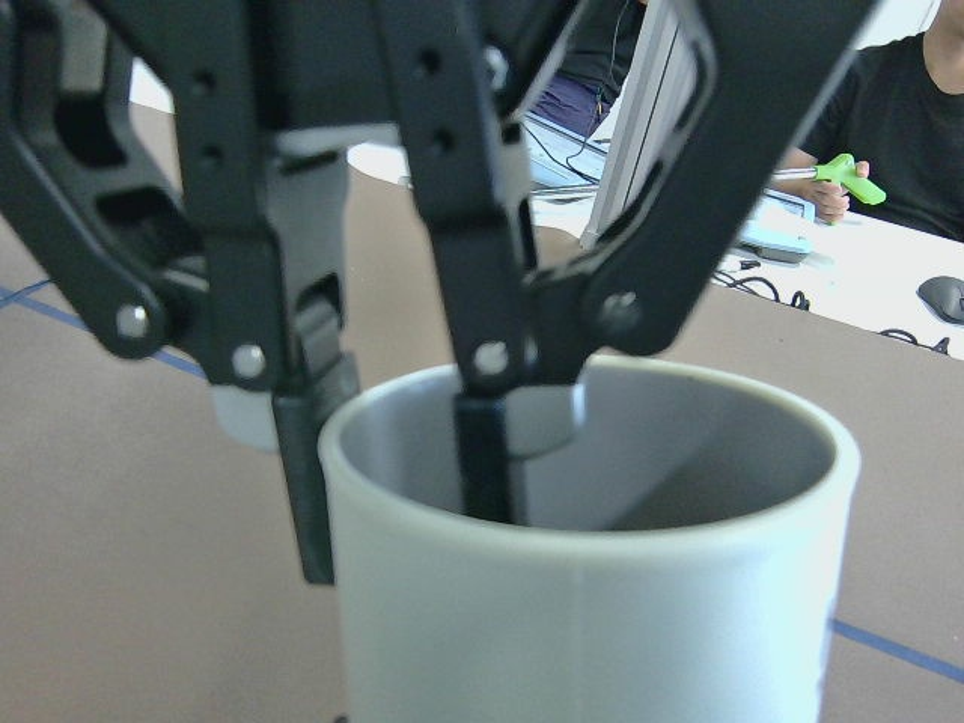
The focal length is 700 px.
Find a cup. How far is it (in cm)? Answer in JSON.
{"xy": [665, 594], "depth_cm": 9.0}
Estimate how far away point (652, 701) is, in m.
0.095
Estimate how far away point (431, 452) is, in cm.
15.3
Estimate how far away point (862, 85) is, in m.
1.385
